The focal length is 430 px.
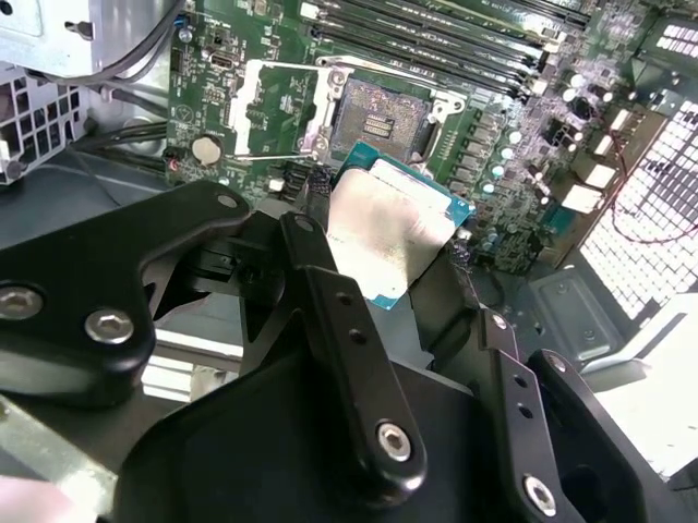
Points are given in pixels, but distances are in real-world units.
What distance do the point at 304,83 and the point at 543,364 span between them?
0.240 m

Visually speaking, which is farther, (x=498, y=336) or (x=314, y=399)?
(x=498, y=336)

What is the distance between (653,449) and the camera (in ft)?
0.849

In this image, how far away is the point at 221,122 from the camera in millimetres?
302

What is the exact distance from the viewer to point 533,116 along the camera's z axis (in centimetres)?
29.4

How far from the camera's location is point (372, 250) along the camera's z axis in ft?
0.491

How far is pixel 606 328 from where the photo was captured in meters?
0.258

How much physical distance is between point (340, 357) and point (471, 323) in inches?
2.36

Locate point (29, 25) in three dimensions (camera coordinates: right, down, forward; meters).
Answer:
(-0.145, -0.107, 0.195)

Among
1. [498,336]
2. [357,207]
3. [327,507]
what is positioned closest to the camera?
[327,507]

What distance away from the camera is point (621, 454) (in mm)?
89

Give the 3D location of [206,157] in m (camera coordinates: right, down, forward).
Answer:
(-0.101, -0.074, 0.312)

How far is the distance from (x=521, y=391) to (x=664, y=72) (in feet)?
0.891

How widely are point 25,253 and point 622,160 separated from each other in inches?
11.95

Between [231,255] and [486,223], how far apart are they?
27.7cm

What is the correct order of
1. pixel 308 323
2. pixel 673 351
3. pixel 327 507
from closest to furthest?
pixel 327 507 < pixel 308 323 < pixel 673 351

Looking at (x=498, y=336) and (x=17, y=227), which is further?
(x=17, y=227)

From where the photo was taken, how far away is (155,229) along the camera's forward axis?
0.085 m

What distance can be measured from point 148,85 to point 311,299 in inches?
11.32

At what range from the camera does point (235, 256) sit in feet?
0.346

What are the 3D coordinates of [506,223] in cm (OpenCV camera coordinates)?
(12.6, -2.8, 34.3)

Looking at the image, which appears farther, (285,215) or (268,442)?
(285,215)

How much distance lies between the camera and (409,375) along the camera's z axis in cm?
8.4
